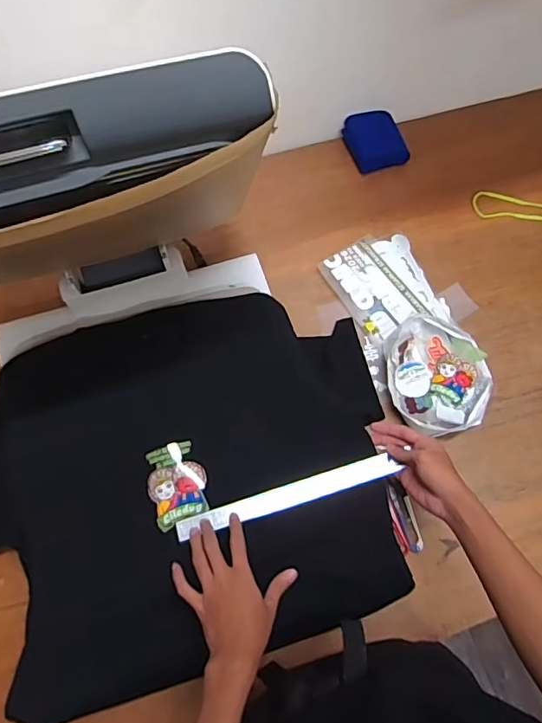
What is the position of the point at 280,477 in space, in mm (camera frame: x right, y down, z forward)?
(15, 162, 713)

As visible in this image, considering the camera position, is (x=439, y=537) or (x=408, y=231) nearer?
(x=439, y=537)

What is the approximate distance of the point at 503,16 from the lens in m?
0.896

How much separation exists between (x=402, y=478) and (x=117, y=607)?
410 mm

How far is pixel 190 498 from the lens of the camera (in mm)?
687

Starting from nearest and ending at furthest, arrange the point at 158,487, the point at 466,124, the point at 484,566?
the point at 484,566 → the point at 158,487 → the point at 466,124

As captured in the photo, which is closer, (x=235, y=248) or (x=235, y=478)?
(x=235, y=478)

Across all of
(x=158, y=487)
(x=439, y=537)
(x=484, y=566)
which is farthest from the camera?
(x=439, y=537)

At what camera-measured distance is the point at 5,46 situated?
2.290 ft

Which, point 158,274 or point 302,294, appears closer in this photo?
point 158,274

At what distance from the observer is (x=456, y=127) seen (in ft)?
3.259

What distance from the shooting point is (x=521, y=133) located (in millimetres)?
957

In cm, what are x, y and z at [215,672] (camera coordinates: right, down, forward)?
(-5.5, 31.7, 53.3)

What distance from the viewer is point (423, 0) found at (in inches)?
32.34

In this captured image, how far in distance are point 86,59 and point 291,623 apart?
0.850 meters

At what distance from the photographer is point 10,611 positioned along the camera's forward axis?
75.5cm

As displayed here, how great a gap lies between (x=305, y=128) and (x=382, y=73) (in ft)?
0.589

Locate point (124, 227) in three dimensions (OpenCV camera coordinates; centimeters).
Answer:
(-20.6, -19.3, 72.7)

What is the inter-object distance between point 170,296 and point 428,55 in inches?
26.13

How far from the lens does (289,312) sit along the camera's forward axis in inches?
34.28

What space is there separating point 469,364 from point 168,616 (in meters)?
0.577

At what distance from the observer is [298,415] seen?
744 mm

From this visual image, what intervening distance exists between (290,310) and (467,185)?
46.5 centimetres
